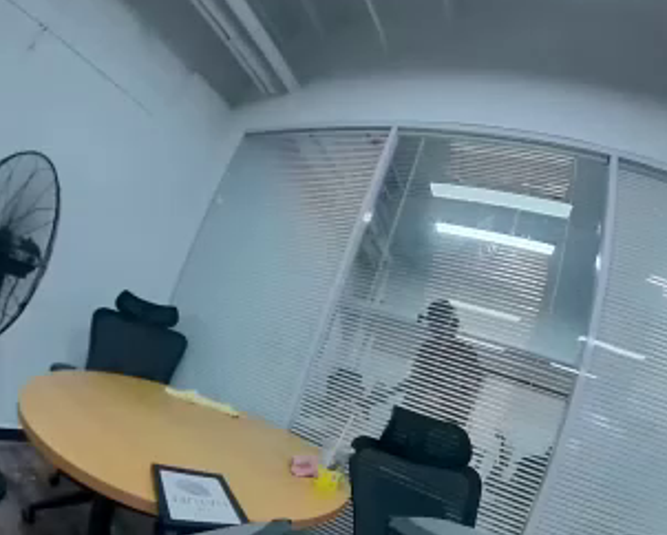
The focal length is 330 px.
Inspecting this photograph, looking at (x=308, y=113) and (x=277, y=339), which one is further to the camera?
(x=308, y=113)

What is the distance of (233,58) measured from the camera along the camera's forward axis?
2498mm

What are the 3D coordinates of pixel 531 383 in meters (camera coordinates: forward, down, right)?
(1.103, 0.410, 0.762)

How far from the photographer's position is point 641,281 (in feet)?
3.54

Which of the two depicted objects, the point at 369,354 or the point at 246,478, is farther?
the point at 369,354

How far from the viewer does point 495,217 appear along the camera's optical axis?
56.97 inches

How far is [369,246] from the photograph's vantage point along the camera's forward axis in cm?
162.7

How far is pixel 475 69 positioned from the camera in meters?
1.84

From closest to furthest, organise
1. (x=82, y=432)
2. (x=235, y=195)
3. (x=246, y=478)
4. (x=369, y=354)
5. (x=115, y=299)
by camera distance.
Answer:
(x=82, y=432), (x=246, y=478), (x=369, y=354), (x=115, y=299), (x=235, y=195)

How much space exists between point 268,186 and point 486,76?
142.1 centimetres

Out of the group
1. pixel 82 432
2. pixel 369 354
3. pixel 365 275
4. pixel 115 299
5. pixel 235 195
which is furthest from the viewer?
pixel 235 195

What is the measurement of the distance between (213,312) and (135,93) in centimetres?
143.9

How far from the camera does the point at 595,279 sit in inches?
45.90

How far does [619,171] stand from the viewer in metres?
1.30

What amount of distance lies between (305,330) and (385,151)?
1.04 meters

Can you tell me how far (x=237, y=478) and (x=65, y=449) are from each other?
36.3 centimetres

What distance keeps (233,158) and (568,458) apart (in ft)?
8.38

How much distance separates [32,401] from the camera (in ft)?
1.82

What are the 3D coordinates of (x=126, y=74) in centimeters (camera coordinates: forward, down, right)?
(179.3, -122.3, -120.7)

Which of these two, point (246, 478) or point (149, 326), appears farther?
point (149, 326)

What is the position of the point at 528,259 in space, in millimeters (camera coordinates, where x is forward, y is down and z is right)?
(1310, -63, 818)

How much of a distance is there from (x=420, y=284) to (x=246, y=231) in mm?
1075

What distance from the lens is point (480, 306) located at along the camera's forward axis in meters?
1.31
